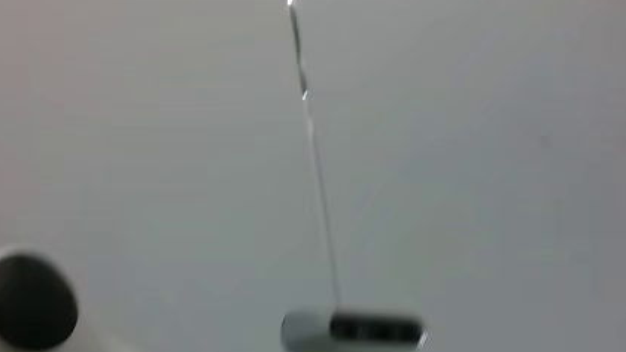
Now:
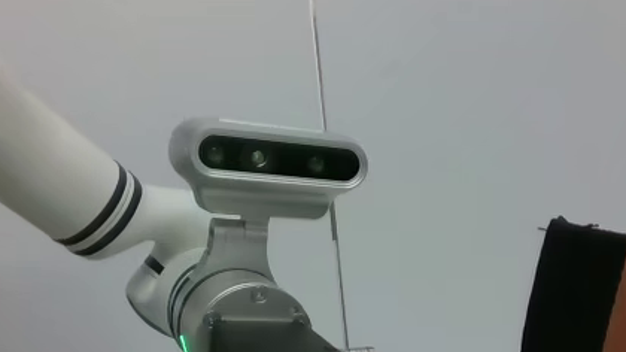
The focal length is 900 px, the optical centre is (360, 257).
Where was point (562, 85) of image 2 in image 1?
[562, 264]
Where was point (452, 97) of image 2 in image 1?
[459, 279]
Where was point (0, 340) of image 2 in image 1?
out of view
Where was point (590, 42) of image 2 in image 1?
[586, 224]
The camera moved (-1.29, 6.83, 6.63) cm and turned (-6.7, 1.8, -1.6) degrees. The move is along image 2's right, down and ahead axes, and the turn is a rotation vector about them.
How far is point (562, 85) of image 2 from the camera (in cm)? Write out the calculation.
In image 1: (562, 264)
Lens distortion: small
Without the rotation = (562, 264) rotated by (6.7, -1.8, 1.6) degrees = (535, 164)
Shift in y = 164 - 85 = 79 px
Pixels from centre = 164 - 257 = -93 px
Depth = (focal length × move down - pixels from centre × move ahead) / shift = (900 × 6.83 - (-93) × 6.63) / 79 = (6147 - (-616.59)) / 79 = 6763.59 / 79 = 85.6 cm
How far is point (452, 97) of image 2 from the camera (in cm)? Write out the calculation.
In image 1: (459, 279)
Lens distortion: small
Without the rotation = (459, 279) rotated by (6.7, -1.8, 1.6) degrees = (432, 176)
Shift in y = 176 - 97 = 79 px
Pixels from centre = 176 - 257 = -81 px
Depth = (focal length × move down - pixels from centre × move ahead) / shift = (900 × 6.83 - (-81) × 6.63) / 79 = (6147 - (-537.03)) / 79 = 6684.03 / 79 = 84.6 cm
